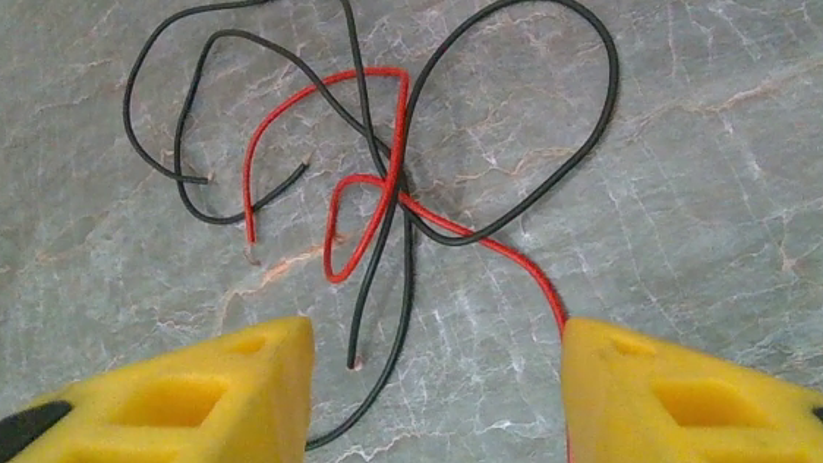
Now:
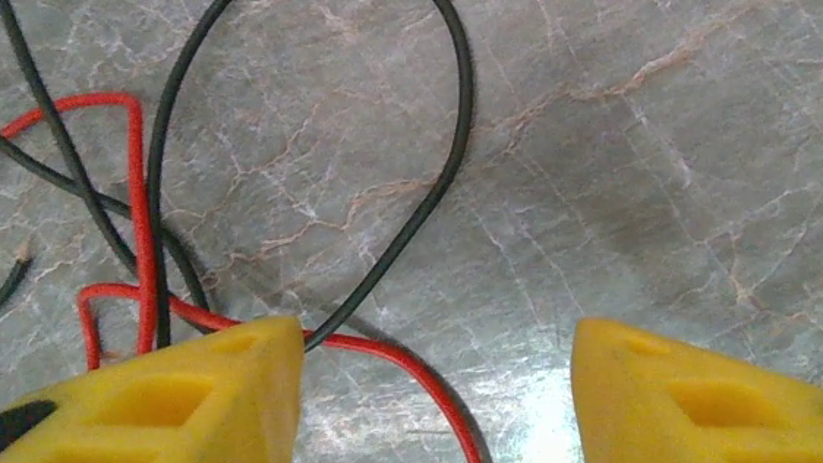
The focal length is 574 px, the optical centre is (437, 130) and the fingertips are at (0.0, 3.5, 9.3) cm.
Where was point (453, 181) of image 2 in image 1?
[589, 153]
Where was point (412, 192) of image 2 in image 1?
[562, 156]
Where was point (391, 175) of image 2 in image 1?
[551, 143]
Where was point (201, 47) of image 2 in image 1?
[448, 49]
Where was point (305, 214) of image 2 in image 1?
[489, 161]
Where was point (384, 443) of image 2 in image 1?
[505, 329]
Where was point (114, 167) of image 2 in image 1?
[376, 115]
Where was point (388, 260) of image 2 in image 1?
[530, 201]
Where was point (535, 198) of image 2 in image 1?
[645, 172]
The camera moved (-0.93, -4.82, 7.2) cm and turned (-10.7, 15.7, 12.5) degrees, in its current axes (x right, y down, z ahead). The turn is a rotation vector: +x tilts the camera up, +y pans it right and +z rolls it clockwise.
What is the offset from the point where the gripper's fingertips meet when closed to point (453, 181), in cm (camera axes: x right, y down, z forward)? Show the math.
Same point in image 1: (589, 153)
Lens distortion: small
With the camera's turn undone = (589, 153) rotated by (10.7, -15.7, -12.5) degrees = (420, 30)
Parallax in y = 30 - 181 = -151 px
Pixels from centre = 30 - 130 = -100 px
Depth = (focal length * move down - pixels from centre * move ahead) / parallax = (574 * (-4.82) - (-100) * 7.2) / (-151) = (-2766.68 - (-720)) / (-151) = -2046.68 / (-151) = 13.6 cm
Right of the camera = (x - centre x) * depth / focal length = (453 - 437) * 13.6 / 574 = 0.4 cm
Down from the camera = (y - centre y) * depth / focal length = (181 - 130) * 13.6 / 574 = 1.2 cm
From the fingertips = (right, down, depth) - fingertips = (0.4, 1.2, 13.6) - (0.0, 3.5, 9.3) = (0.4, -2.3, 4.3) cm
Would the fingertips close on that exact spot? no
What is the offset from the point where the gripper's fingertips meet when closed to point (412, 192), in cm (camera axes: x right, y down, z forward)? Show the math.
Same point in image 1: (562, 156)
Lens distortion: small
With the camera's turn undone = (562, 156) rotated by (10.7, -15.7, -12.5) degrees = (395, 39)
Parallax in y = 39 - 192 = -153 px
Pixels from centre = 39 - 130 = -91 px
Depth = (focal length * move down - pixels from centre * move ahead) / parallax = (574 * (-4.82) - (-91) * 7.2) / (-153) = (-2766.68 - (-655.2)) / (-153) = -2111.48 / (-153) = 13.8 cm
Right of the camera = (x - centre x) * depth / focal length = (412 - 437) * 13.8 / 574 = -0.6 cm
Down from the camera = (y - centre y) * depth / focal length = (192 - 130) * 13.8 / 574 = 1.5 cm
From the fingertips = (right, down, depth) - fingertips = (-0.6, 1.5, 13.8) - (0.0, 3.5, 9.3) = (-0.6, -2.0, 4.5) cm
Would the fingertips close on that exact spot? no
